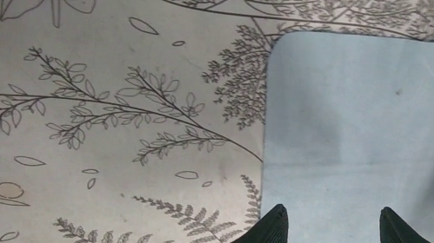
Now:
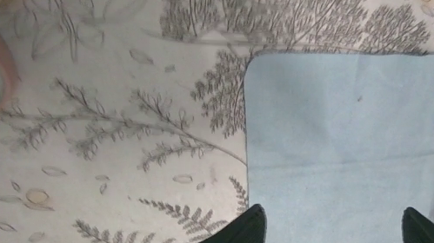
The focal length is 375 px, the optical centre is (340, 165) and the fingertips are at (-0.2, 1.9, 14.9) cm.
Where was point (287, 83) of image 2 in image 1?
[318, 69]
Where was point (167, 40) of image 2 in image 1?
[177, 6]
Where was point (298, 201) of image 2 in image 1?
[316, 203]
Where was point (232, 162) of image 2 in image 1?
[246, 158]
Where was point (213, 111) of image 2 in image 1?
[228, 97]
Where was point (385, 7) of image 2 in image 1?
out of view
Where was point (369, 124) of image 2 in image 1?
[405, 121]
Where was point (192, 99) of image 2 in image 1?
[204, 82]
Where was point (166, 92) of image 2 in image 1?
[172, 72]
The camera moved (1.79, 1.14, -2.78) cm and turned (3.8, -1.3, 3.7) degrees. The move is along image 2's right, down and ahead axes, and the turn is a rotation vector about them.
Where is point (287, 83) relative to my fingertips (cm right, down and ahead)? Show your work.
Same point in image 1: (318, 69)
Lens distortion: small
With the camera's turn undone = (318, 69) rotated by (-3.8, 1.3, -3.7) degrees = (322, 96)
Shift in x = 322 - 287 = 35 px
Pixels from centre = 322 - 340 = -18 px
Depth = (focal length * move right - pixels from centre * move ahead) / shift = (375 * 1.79 - (-18) * (-2.78)) / 35 = (671.25 - 50.04) / 35 = 621.21 / 35 = 17.7 cm
Right of the camera = (x - centre x) * depth / focal length = (287 - 340) * 17.7 / 375 = -2.5 cm
Down from the camera = (y - centre y) * depth / focal length = (83 - 165) * 17.7 / 375 = -3.9 cm
Offset = (right, down, depth) - fingertips = (-2.5, -3.9, 17.7) - (-0.2, 1.9, 14.9) = (-2.3, -5.8, 2.8) cm
Would the fingertips close on that exact spot? no
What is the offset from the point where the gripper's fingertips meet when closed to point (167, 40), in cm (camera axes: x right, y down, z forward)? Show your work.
Same point in image 1: (177, 6)
Lens distortion: small
With the camera's turn undone = (177, 6) rotated by (-3.8, 1.3, -3.7) degrees = (182, 46)
Shift in x = 182 - 167 = 15 px
Pixels from centre = 182 - 340 = -158 px
Depth = (focal length * move right - pixels from centre * move ahead) / shift = (375 * 1.79 - (-158) * (-2.78)) / 15 = (671.25 - 439.24) / 15 = 232.01 / 15 = 15.5 cm
Right of the camera = (x - centre x) * depth / focal length = (167 - 340) * 15.5 / 375 = -7.2 cm
Down from the camera = (y - centre y) * depth / focal length = (40 - 165) * 15.5 / 375 = -5.2 cm
Offset = (right, down, depth) - fingertips = (-7.2, -5.2, 15.5) - (-0.2, 1.9, 14.9) = (-7.0, -7.1, 0.6) cm
Would the fingertips close on that exact spot? no
